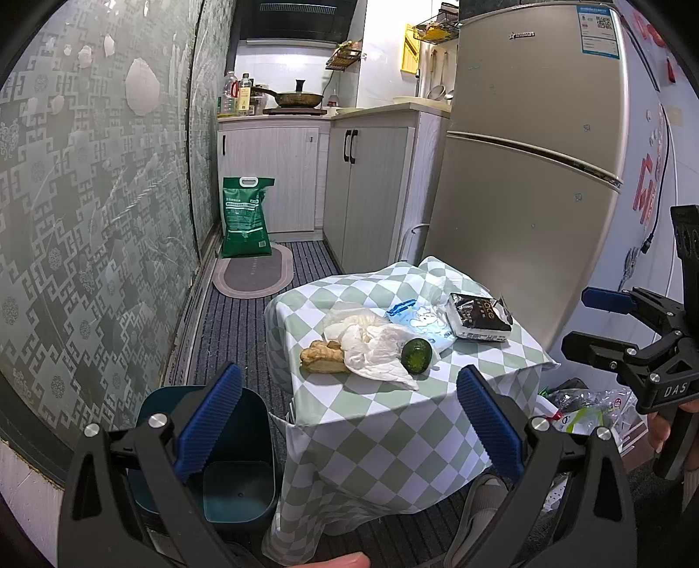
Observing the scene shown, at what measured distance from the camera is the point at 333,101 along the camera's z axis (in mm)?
1471

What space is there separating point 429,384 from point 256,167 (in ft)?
4.450

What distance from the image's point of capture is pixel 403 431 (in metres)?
0.203

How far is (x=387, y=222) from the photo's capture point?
706 mm

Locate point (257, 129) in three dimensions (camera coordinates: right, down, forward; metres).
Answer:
(-0.452, -0.805, 1.122)

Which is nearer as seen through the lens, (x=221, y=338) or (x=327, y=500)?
(x=327, y=500)

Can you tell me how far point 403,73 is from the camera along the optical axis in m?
1.113

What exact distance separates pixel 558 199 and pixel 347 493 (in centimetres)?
44.5

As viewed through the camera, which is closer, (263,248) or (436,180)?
(436,180)

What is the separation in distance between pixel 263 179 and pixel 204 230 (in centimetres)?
40.5

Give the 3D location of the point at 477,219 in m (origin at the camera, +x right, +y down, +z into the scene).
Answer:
(0.252, -0.136, 0.463)

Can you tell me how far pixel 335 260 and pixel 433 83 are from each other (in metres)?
1.129

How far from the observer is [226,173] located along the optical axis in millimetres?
1204

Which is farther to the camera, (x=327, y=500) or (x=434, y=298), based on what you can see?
(x=434, y=298)

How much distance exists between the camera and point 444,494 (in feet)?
0.712

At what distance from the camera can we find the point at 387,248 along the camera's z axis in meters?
0.725

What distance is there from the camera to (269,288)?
1.114 m
